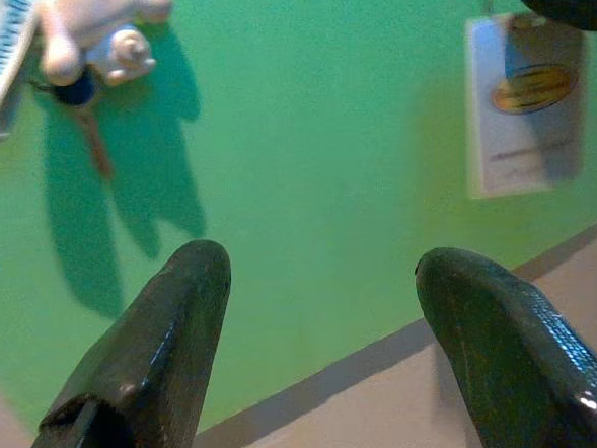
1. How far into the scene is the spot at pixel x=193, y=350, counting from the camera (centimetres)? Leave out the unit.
7.3
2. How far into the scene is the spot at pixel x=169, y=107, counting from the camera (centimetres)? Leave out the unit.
18.2
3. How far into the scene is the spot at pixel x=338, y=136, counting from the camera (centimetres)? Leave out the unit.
22.6
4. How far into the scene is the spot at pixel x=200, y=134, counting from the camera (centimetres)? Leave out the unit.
19.2
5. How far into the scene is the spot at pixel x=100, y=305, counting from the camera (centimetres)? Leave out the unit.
19.8
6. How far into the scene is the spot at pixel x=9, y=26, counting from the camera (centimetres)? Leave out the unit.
13.7
